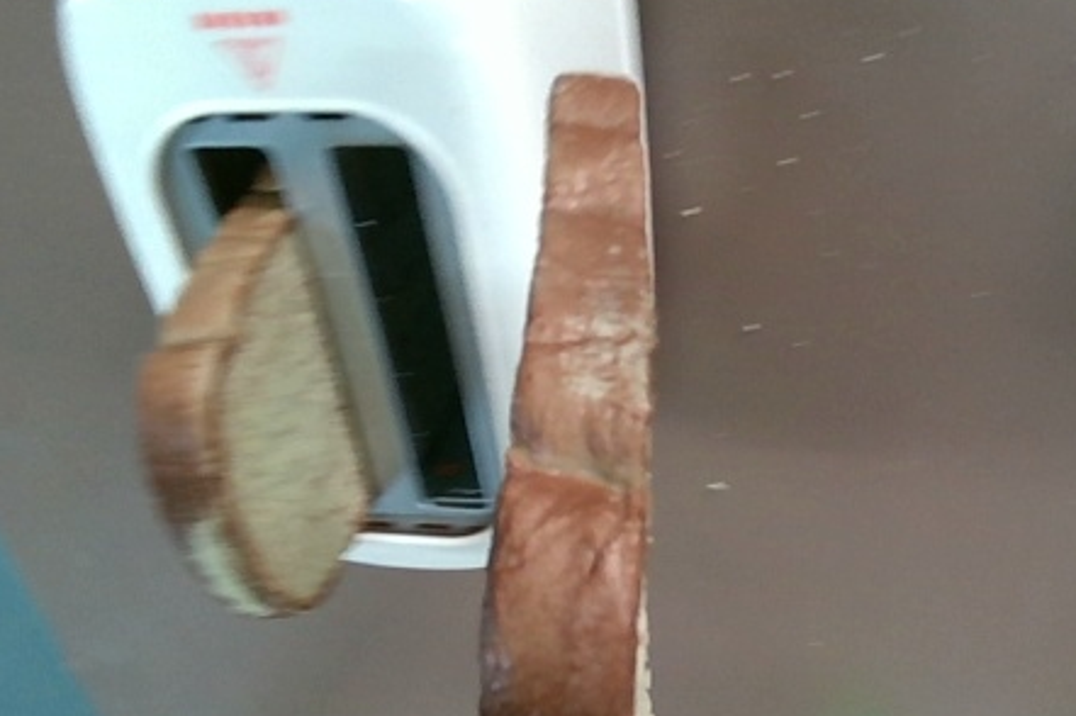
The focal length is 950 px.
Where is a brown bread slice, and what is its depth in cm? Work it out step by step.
Pixel: (573, 502)
Edge pixels: (494, 528), (647, 530)
Size in the image = sqrt((647 - 494)^2 + (530 - 528)^2) = 153 px
Actual size ≈ 1.6 cm
Depth = focal length * actual size / size in the image = 950 * 1.6 / 153 = 9.9 cm
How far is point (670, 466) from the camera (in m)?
0.514
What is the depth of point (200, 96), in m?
0.247
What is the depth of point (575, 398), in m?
0.106
